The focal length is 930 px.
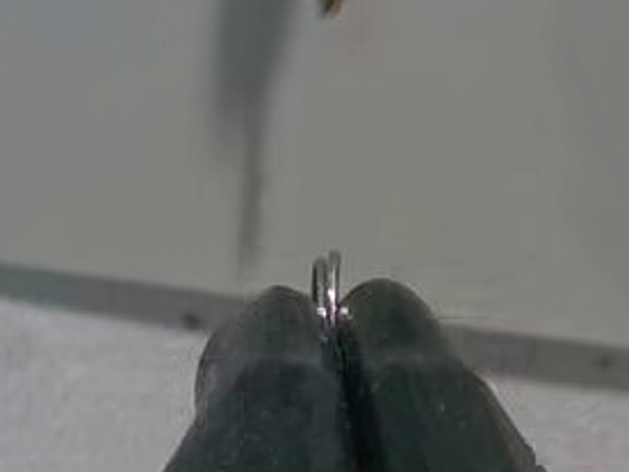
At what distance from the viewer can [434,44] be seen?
6.52 inches

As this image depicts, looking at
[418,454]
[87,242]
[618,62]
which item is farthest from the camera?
[87,242]

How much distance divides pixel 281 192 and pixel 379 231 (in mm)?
21

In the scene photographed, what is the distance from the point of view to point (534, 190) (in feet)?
0.56

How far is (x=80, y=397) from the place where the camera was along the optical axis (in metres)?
0.22

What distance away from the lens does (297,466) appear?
2.61 inches

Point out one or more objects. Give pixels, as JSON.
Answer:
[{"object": "thin ring", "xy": [322, 283]}]

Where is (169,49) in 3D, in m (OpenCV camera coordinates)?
(-0.028, -0.036, 0.178)

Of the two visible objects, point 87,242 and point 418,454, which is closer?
point 418,454

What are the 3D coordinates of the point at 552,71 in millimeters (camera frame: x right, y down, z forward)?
(40, -28, 163)

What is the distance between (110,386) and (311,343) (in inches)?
5.58

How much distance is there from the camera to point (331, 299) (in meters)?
0.11

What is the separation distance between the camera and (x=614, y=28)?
0.16 m

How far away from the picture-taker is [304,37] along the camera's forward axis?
0.561ft

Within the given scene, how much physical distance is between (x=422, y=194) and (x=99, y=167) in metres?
0.07

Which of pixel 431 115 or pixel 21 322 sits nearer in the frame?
pixel 431 115

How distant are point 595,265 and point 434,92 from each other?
0.04 metres

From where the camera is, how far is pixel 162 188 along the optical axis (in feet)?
0.62
